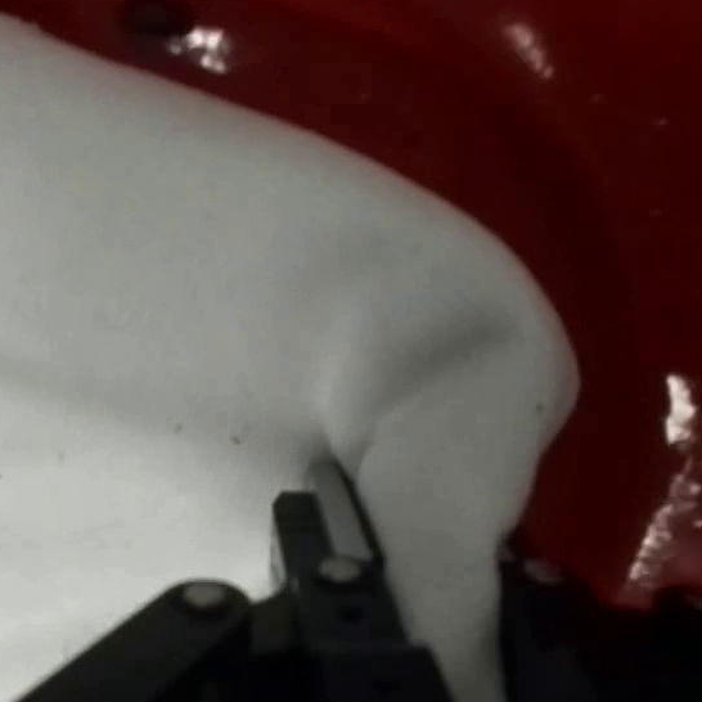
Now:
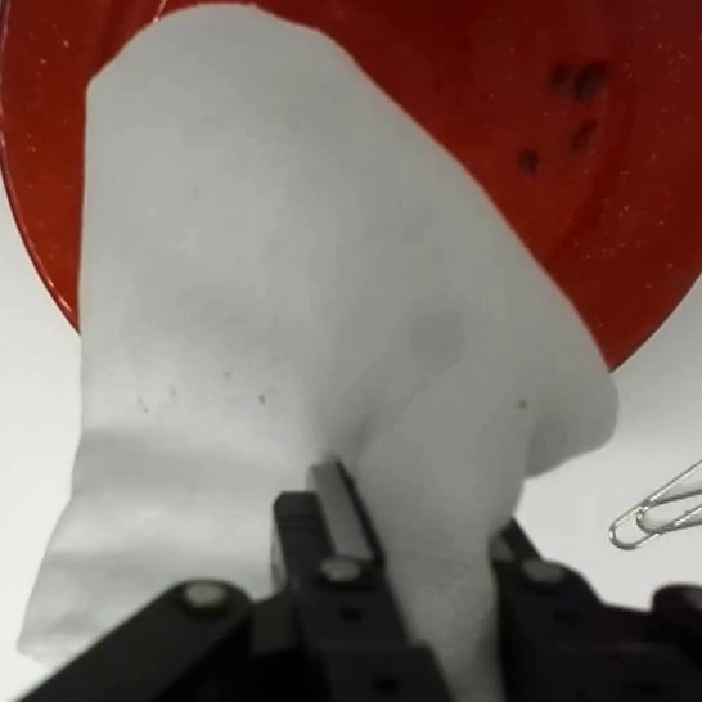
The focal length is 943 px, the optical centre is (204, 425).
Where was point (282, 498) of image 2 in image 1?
moved
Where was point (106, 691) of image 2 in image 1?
on the gripper
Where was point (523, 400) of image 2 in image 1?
moved
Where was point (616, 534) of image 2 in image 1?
out of view
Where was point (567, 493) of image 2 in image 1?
out of view
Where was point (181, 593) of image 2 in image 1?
on the gripper
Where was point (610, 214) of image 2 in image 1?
out of view
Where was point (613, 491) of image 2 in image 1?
out of view
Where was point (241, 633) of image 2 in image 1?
on the gripper
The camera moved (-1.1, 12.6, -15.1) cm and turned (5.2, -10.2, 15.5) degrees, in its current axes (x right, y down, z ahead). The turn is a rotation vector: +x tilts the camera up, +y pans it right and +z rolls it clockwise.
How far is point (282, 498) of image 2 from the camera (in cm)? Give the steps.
Same point in image 1: it moved, so can't triangulate
Estimated depth ~ 15.4 cm
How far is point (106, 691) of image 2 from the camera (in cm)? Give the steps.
Same point in image 1: it moves with the camera, so can't triangulate
Estimated depth ~ 10.1 cm
